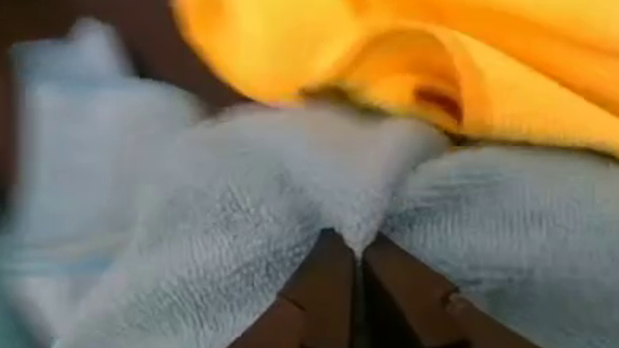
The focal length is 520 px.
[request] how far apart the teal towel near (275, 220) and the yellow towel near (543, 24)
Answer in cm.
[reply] ~8.1 centimeters
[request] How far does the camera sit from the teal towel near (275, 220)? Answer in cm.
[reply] ~10.6 centimeters
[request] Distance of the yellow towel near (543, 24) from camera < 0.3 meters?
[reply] yes
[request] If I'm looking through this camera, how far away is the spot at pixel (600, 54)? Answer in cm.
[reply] ~12.4 centimeters
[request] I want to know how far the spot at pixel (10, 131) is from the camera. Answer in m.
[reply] ~0.266 meters
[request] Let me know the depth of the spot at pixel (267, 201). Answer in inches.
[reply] ~4.3 inches
